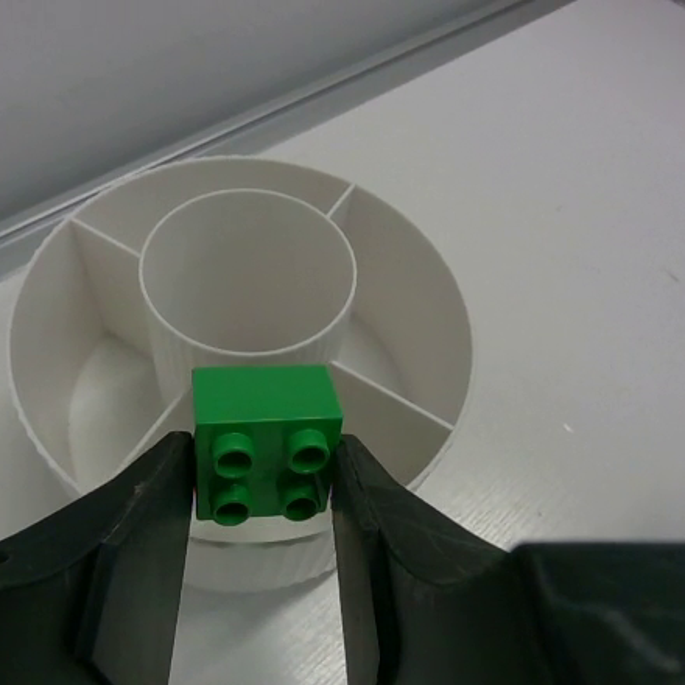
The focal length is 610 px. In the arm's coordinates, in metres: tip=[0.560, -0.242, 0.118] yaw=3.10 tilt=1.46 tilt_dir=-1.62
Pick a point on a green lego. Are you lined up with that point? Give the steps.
Green lego: pixel (268, 418)
Going straight down, the gripper lands at: (260, 448)
Gap right in the picture ≈ 0.001 m
Gap up in the picture ≈ -0.004 m
Picture right, in the arm's axes = (cos(yaw), sin(yaw)) = (cos(3.10), sin(3.10)) = (-0.999, 0.042)
Picture up, in the arm's axes = (-sin(yaw), cos(yaw)) = (-0.042, -0.999)
Move = gap right · picture right + gap up · picture up = 0.001 · (-0.999, 0.042) + (-0.004) · (-0.042, -0.999) = (-0.001, 0.004) m
New position = tip + move = (0.560, -0.242) + (-0.001, 0.004) = (0.559, -0.238) m
Length of the move = √((-0.001)² + 0.004²) = 0.004 m
Lined up (within 0.02 m)? 0.004 < 0.02, so yes
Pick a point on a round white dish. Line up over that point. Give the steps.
Round white dish: pixel (436, 312)
Going straight down, the gripper lands at: (260, 448)
Gap right in the picture ≈ 0.060 m
Gap up in the picture ≈ 0.067 m
Picture right, in the arm's axes = (cos(yaw), sin(yaw)) = (cos(3.10), sin(3.10)) = (-0.999, 0.042)
Picture up, in the arm's axes = (-sin(yaw), cos(yaw)) = (-0.042, -0.999)
Move = gap right · picture right + gap up · picture up = 0.060 · (-0.999, 0.042) + 0.067 · (-0.042, -0.999) = (-0.063, -0.064) m
New position = tip + move = (0.560, -0.242) + (-0.063, -0.064) = (0.497, -0.306) m
Length of the move = √((-0.063)² + (-0.064)²) = 0.090 m
Lined up before the move (within 0.02 m)? 0.090 ≥ 0.02, so no
